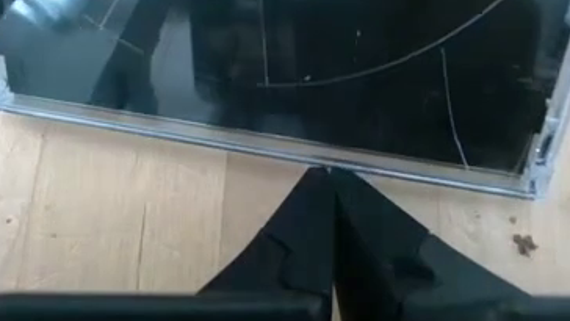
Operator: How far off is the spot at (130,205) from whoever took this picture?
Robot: About 4.8 inches
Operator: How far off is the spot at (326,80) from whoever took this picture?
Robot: About 4.4 inches
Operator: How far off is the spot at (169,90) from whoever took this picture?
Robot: About 4.7 inches
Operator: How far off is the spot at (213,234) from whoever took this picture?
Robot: About 4.7 inches
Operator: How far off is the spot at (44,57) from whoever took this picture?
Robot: About 4.8 inches
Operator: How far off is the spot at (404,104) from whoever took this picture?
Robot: About 4.4 inches
